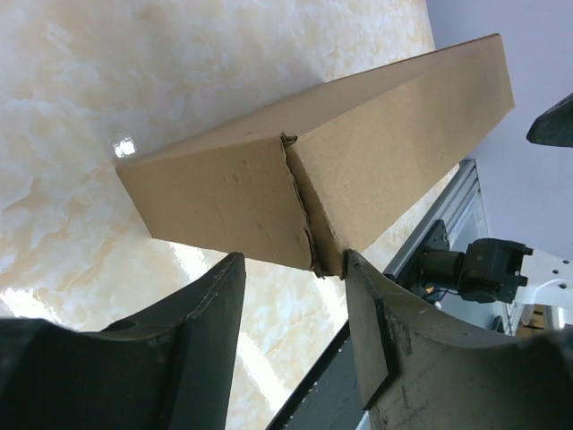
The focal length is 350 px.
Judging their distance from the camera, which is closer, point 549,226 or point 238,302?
point 238,302

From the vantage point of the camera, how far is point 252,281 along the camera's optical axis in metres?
0.344

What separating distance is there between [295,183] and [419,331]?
76mm

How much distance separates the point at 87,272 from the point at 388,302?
227 millimetres

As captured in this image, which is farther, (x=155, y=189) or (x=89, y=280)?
(x=89, y=280)

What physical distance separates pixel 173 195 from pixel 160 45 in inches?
5.58

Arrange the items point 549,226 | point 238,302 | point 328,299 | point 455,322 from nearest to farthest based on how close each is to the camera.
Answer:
point 455,322 → point 238,302 → point 328,299 → point 549,226

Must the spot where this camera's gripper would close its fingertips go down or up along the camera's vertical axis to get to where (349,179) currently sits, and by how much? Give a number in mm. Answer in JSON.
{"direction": "up", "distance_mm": 34}

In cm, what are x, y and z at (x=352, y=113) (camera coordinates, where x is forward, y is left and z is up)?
(14.7, -2.6, 4.3)

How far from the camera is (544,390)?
0.112 feet

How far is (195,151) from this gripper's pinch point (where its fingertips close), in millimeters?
71

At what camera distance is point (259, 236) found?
0.534 ft

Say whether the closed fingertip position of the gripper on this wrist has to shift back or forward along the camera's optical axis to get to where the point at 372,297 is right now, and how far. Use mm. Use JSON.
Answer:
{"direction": "back", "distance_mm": 55}

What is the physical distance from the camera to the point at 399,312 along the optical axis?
0.083 metres

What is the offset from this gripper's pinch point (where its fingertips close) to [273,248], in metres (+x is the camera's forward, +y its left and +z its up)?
(0.009, 0.009, 0.004)

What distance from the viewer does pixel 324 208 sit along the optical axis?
0.133m

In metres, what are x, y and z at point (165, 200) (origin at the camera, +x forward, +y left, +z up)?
(0.221, 0.080, 0.010)

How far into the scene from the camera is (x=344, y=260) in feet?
0.460

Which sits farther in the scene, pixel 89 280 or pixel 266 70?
pixel 266 70

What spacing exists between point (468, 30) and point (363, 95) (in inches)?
23.27

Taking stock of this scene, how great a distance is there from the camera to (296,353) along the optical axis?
1.289 feet

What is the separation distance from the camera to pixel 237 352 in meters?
0.335

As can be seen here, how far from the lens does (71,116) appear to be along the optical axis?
232 mm

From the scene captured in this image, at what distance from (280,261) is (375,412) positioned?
7.9 centimetres

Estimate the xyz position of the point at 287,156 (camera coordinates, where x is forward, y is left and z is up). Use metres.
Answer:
(0.128, 0.001, 0.022)

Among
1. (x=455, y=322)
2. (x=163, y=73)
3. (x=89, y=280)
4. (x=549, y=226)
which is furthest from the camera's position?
(x=549, y=226)

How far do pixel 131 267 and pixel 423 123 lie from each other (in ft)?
0.736
